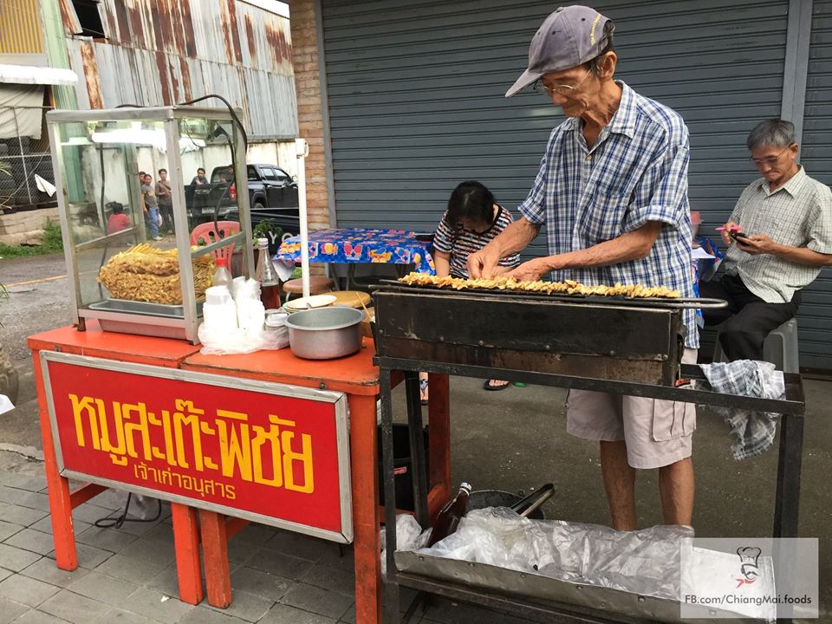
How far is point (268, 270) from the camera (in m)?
2.965
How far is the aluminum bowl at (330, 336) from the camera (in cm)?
233.2
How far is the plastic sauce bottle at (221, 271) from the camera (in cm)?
260.0
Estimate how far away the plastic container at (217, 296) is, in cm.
248.4
